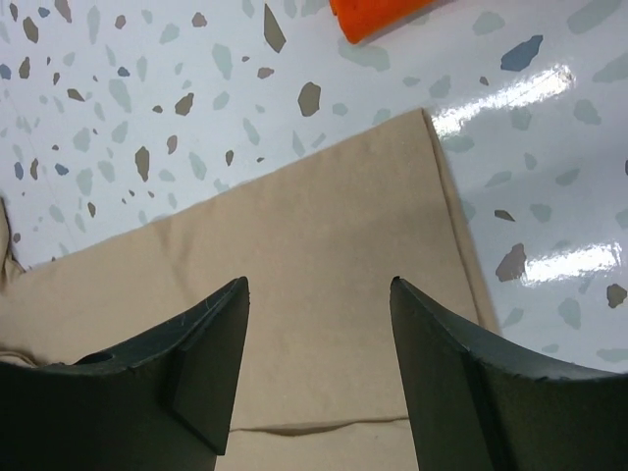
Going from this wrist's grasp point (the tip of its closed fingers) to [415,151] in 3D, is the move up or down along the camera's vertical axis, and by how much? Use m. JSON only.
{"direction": "up", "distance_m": 0.066}

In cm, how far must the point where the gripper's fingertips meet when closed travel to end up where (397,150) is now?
10.1

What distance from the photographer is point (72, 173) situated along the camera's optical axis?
313 millimetres

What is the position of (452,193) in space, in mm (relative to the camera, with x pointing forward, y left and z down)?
(207, -70, -26)

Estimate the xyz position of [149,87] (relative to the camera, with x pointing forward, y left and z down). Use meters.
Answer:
(0.263, 0.118, -0.106)

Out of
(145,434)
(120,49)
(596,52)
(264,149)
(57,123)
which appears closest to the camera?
(145,434)

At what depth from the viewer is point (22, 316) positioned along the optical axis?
1.289 feet

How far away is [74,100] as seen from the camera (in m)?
0.29

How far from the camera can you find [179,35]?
245 millimetres

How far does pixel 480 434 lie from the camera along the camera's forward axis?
2.57 inches

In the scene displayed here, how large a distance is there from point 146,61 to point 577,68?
0.25 m

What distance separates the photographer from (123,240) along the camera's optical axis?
0.31m

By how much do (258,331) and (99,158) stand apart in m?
0.18

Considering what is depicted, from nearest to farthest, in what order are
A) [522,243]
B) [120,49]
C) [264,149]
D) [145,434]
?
1. [145,434]
2. [522,243]
3. [264,149]
4. [120,49]

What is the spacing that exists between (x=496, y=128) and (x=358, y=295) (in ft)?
0.40

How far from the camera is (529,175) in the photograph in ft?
0.63

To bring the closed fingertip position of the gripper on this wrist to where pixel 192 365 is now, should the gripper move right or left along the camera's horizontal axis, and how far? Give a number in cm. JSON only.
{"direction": "left", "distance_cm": 2.7}

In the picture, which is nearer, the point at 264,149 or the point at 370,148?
the point at 370,148

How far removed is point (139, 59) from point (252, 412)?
0.890ft

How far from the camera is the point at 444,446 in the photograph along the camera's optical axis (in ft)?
0.28

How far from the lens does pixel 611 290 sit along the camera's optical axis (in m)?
0.19

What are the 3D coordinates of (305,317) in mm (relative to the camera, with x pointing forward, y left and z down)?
(262, 11, 51)

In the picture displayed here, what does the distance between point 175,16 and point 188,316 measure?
0.728 ft

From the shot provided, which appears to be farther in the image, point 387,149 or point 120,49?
point 120,49

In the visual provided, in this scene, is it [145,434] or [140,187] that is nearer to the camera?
[145,434]

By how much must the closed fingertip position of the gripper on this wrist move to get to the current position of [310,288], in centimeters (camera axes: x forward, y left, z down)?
(10.5, 0.6, 1.3)

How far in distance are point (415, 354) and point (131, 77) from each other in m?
0.27
